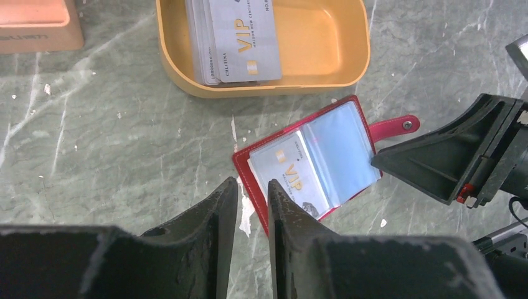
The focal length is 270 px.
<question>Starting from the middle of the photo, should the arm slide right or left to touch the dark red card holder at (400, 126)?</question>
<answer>right</answer>
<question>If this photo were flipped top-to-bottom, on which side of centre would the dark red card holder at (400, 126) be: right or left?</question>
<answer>right</answer>
